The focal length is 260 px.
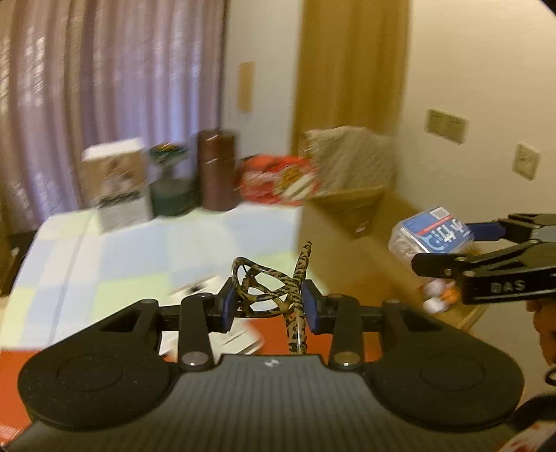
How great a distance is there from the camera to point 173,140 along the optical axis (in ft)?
4.39

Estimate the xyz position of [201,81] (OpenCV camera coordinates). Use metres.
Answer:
(-0.400, -0.789, 1.282)

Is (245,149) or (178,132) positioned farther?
(178,132)

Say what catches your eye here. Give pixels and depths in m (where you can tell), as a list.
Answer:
- table [104, 243]: 0.484 m
- leopard-print hair clip [271, 285]
- open cardboard box [351, 209]: 0.521 m

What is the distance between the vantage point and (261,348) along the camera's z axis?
0.33m

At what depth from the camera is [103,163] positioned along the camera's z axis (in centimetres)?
45.0

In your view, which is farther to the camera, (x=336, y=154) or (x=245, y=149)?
(x=245, y=149)

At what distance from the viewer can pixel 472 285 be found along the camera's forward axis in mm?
118

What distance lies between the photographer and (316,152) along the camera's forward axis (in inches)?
29.49

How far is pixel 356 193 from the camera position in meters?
0.51

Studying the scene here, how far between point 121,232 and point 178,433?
593 millimetres

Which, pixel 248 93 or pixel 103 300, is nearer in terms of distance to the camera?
pixel 103 300

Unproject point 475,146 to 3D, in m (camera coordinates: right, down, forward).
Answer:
(0.683, -0.249, 0.647)

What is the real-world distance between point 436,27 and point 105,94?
61.09 inches

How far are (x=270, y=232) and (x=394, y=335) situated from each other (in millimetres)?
517

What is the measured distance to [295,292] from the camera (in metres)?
0.14

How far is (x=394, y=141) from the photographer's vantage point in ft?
3.17

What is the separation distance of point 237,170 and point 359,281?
42.7 cm
